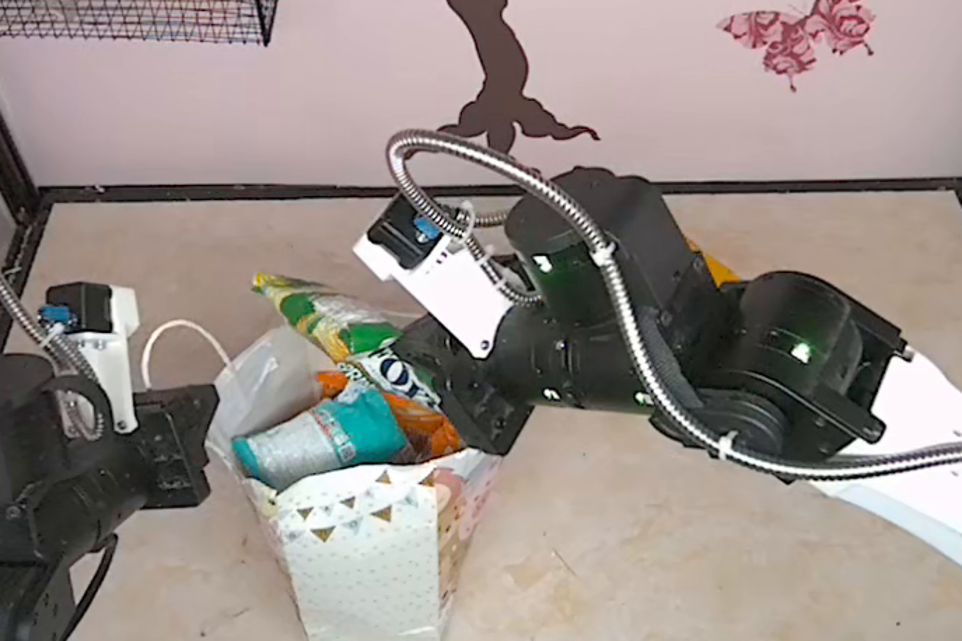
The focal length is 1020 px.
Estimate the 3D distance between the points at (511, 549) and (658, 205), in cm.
57.3
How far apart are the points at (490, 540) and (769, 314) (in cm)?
56.7
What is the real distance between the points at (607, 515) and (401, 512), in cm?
30.4
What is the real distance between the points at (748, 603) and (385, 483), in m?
0.40
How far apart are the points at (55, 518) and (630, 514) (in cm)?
57.5
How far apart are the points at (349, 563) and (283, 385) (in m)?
0.16
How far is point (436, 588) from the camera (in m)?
0.80
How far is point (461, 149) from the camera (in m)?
0.40
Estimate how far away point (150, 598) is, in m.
0.91
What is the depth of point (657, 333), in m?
0.45
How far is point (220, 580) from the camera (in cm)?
92.3
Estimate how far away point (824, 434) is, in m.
0.42
